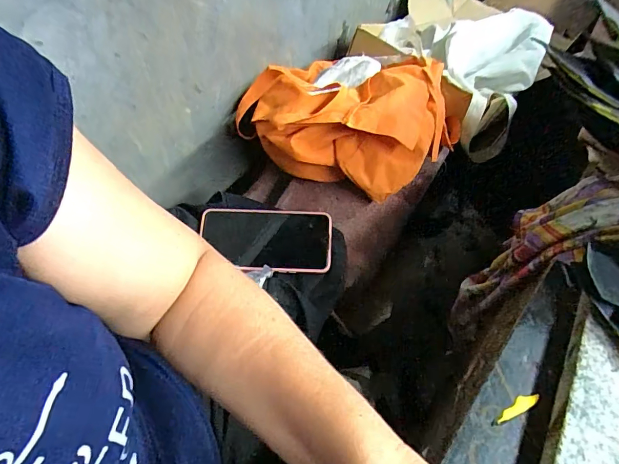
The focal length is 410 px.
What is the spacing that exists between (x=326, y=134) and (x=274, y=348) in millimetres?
330

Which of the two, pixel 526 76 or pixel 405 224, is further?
pixel 526 76

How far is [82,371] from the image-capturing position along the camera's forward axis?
0.648ft

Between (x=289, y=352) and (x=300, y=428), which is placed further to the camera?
(x=289, y=352)

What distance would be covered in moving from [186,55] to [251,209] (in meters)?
0.220

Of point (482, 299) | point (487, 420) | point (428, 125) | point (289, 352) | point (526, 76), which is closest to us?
point (289, 352)

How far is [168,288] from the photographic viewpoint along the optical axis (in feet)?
0.881

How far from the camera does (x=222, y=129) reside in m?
0.651

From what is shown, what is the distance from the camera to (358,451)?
193 millimetres

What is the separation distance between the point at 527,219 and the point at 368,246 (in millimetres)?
207

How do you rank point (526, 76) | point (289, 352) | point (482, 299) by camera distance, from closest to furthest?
point (289, 352) < point (482, 299) < point (526, 76)

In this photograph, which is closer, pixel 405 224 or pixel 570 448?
pixel 570 448

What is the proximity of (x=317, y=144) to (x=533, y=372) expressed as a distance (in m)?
0.350

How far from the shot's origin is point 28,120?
16.1cm

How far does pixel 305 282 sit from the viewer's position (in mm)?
505

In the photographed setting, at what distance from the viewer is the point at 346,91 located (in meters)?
0.535

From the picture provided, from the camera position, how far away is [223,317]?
0.875ft

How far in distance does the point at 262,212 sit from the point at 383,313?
0.748ft

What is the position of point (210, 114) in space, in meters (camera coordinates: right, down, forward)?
(-0.152, -0.180, 0.623)

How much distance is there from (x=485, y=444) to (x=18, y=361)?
0.270 meters

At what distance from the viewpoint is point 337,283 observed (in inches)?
20.71

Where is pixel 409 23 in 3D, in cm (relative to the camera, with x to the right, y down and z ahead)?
(19.3, -40.3, 78.1)

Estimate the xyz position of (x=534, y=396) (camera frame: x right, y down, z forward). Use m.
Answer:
(0.156, 0.115, 0.282)
